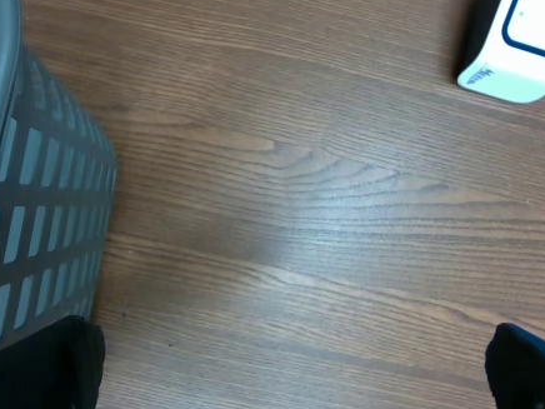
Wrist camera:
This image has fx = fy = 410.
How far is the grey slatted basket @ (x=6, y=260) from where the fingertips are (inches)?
6.0
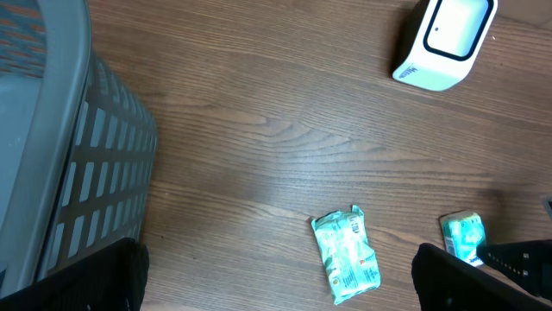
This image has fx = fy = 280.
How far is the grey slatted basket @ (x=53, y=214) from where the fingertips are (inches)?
4.8
